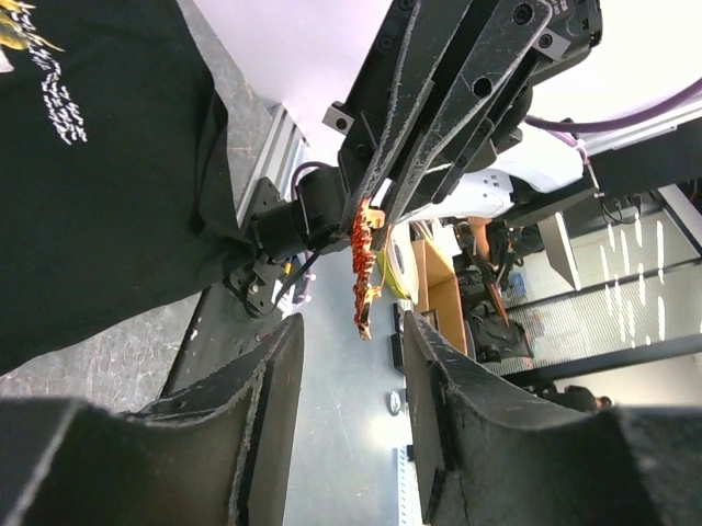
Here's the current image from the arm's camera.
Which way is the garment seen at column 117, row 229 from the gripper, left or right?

left

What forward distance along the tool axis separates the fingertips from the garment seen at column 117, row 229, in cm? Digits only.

16.3

